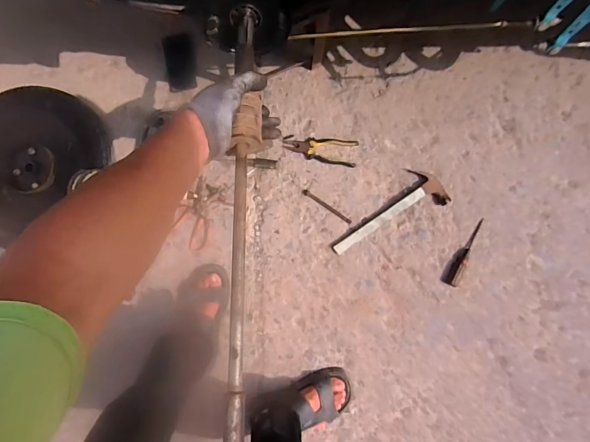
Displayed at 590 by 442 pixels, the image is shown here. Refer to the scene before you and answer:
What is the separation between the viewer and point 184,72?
99.4 centimetres

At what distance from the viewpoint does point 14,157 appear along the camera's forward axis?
1003mm

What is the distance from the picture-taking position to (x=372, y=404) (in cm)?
102.5

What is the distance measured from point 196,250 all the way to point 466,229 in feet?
2.445

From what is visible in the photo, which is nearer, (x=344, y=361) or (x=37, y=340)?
(x=37, y=340)

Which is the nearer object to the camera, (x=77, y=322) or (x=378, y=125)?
(x=77, y=322)

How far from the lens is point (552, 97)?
1005mm

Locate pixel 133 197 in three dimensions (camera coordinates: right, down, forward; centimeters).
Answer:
(-13.6, -2.0, 30.3)

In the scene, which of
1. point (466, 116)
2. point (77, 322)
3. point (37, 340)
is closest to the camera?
point (37, 340)

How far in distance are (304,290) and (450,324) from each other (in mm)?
405

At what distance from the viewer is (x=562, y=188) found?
1.010 m

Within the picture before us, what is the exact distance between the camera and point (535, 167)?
1.009 m

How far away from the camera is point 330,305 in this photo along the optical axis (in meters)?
1.029

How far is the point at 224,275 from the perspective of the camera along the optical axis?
1006mm

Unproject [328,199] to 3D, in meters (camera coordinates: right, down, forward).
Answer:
(0.094, -0.061, 1.031)

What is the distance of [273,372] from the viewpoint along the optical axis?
104.6cm

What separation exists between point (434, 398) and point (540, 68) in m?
0.943

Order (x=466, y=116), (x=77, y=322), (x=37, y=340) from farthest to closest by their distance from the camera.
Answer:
(x=466, y=116)
(x=77, y=322)
(x=37, y=340)

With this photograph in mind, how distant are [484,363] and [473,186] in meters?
0.484

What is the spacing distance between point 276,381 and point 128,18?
1102 millimetres

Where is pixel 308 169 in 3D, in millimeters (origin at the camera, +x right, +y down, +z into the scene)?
(37, -145, 1020)

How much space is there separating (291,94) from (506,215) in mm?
678

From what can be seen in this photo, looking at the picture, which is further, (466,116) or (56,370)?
(466,116)
